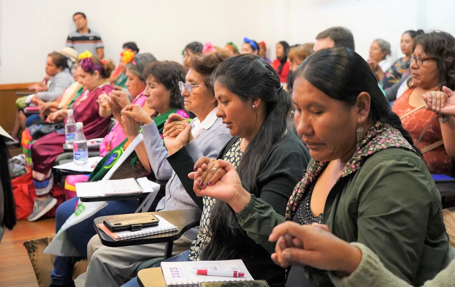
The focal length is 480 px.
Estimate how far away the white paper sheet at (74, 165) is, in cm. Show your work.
Edges: (53, 167), (100, 160)
True size ≈ 28.9 cm
Apparent size = √((100 − 53)² + (167 − 160)²) = 48 px
Depth = focal length × true size / apparent size = 480 × 28.9 / 48 = 289.0 cm
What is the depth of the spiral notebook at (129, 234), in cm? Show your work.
Edges: (96, 224), (177, 229)
True size ≈ 30.0 cm
Apparent size = √((177 − 96)² + (229 − 224)²) = 81 px
Depth = focal length × true size / apparent size = 480 × 30.0 / 81 = 177.8 cm
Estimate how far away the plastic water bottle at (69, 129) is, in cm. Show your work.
Edges: (70, 109), (70, 149)
True size ≈ 34.4 cm
Apparent size = 149 − 109 = 40 px
Depth = focal length × true size / apparent size = 480 × 34.4 / 40 = 412.8 cm
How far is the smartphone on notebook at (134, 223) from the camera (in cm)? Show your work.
Edges: (103, 224), (159, 219)
True size ≈ 21.1 cm
Apparent size = √((159 − 103)² + (224 − 219)²) = 56 px
Depth = focal length × true size / apparent size = 480 × 21.1 / 56 = 180.9 cm
